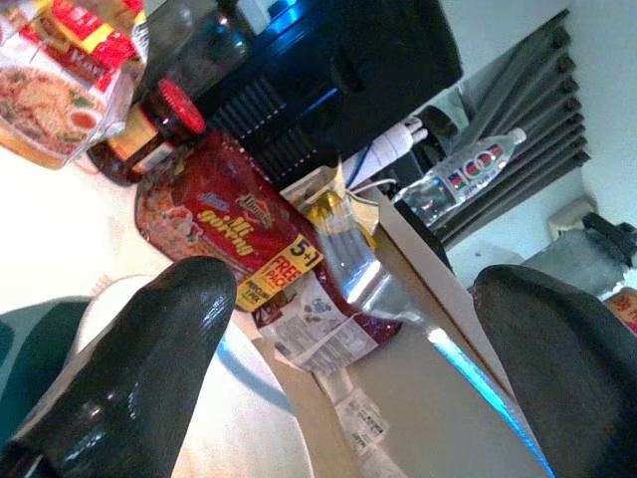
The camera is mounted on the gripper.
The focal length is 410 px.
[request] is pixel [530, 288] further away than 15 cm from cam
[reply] No
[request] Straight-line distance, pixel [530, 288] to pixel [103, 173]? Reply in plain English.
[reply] I'd say 41 cm.
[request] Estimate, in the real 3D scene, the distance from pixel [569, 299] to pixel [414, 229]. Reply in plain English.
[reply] 58 cm
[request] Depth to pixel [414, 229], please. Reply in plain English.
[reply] I'd estimate 65 cm.
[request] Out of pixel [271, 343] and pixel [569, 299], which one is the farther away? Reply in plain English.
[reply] Looks like pixel [271, 343].
